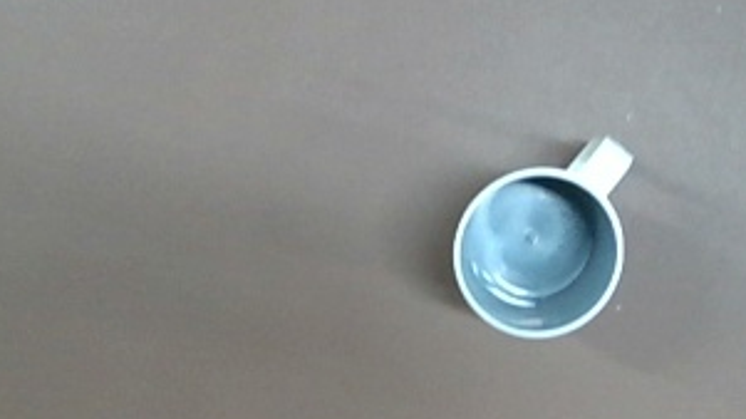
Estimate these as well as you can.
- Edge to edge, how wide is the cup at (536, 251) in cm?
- 9.3 cm
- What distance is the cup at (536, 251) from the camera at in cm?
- 55.4 cm
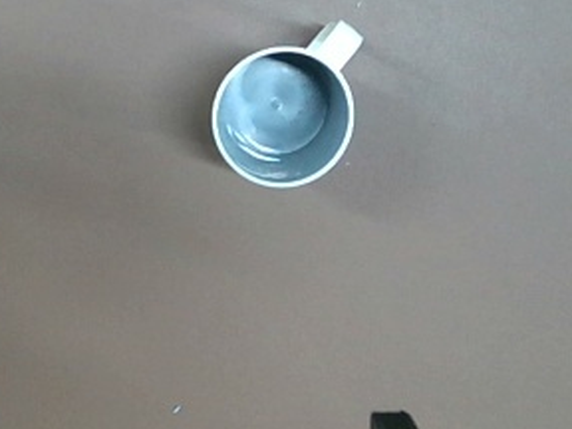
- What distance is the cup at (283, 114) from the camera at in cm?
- 53.3 cm
